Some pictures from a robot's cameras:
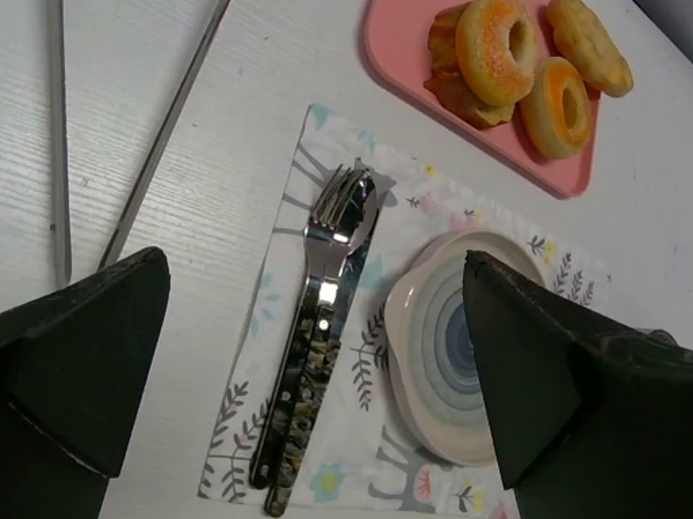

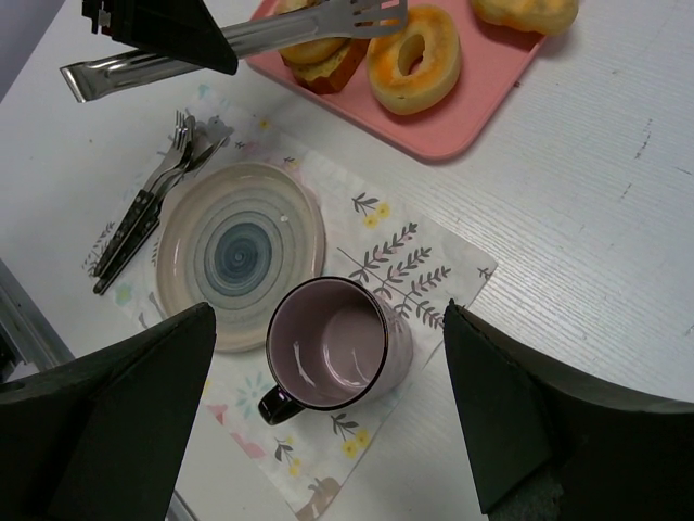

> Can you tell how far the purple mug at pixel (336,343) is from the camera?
0.364 m.
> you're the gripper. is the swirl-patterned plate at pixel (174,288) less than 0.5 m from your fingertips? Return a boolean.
True
